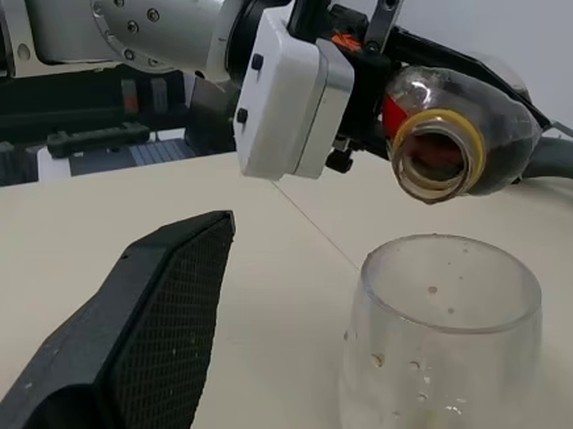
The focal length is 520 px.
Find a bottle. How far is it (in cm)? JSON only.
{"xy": [461, 138], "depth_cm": 16.5}
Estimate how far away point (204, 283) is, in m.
0.085
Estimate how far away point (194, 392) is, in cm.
7.9
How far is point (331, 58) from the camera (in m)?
0.174
